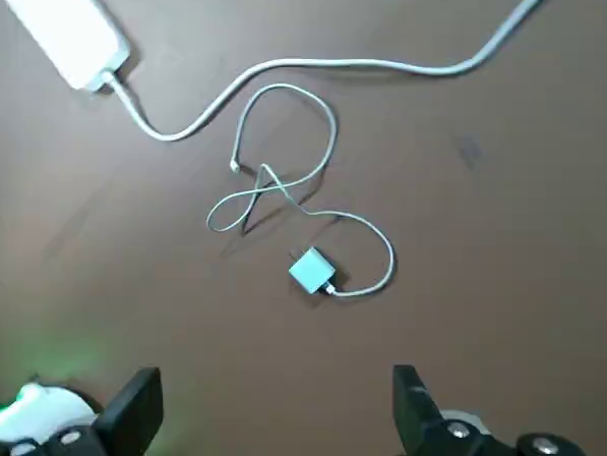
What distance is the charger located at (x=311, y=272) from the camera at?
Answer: 48.8 cm.
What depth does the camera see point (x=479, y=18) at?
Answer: 42.1 cm.
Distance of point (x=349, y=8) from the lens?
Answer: 44.7 cm.
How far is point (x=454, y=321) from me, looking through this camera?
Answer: 48.4 cm.
